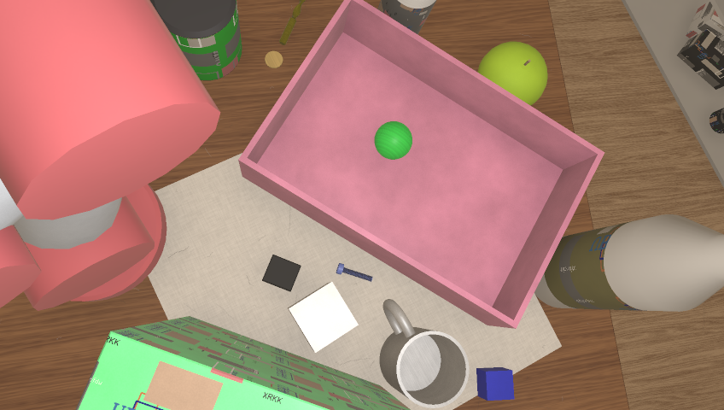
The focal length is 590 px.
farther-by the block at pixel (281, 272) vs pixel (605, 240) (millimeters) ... 77
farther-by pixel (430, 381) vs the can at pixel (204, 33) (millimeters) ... 84
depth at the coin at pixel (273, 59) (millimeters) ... 629
